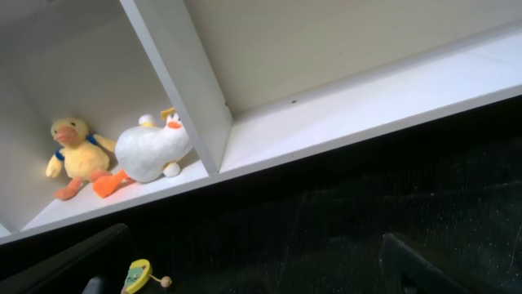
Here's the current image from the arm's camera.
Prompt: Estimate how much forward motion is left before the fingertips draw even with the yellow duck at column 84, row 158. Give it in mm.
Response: 288 millimeters.

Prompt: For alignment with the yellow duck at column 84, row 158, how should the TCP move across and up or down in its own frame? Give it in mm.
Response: Left: 286 millimeters / down: 141 millimeters.

